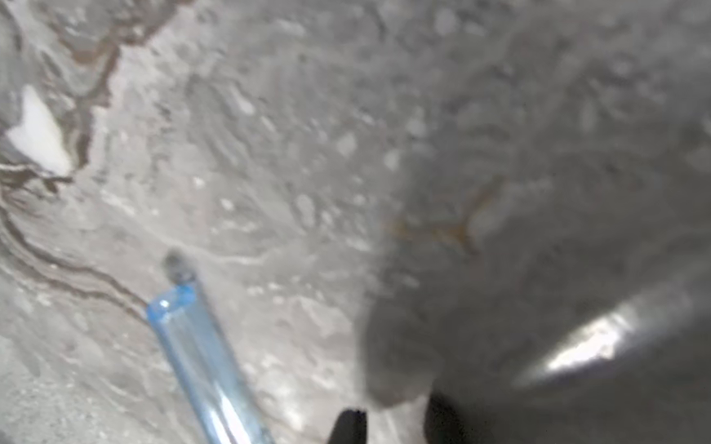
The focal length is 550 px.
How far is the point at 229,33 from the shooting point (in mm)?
79

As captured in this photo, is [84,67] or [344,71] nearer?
[344,71]

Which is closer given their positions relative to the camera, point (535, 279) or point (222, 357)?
point (535, 279)

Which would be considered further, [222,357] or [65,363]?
[65,363]

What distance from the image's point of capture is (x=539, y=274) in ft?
0.237

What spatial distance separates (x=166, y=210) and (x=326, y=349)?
3.9 centimetres

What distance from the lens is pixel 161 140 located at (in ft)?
0.326

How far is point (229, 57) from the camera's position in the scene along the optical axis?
82mm

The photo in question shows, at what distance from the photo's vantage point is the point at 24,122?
120 mm

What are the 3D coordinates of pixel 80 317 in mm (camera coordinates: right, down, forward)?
(-67, 20, 148)

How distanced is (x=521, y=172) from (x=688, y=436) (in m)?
0.040

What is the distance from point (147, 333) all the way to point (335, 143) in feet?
0.257

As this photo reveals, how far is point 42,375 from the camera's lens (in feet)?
0.592

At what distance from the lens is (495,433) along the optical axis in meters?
0.091

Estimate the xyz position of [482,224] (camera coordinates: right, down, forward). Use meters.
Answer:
(0.017, 0.000, 0.073)

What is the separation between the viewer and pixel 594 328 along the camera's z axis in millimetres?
72

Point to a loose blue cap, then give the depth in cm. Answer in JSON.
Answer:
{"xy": [213, 373], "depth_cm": 12.7}

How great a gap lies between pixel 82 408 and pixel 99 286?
2.21 inches
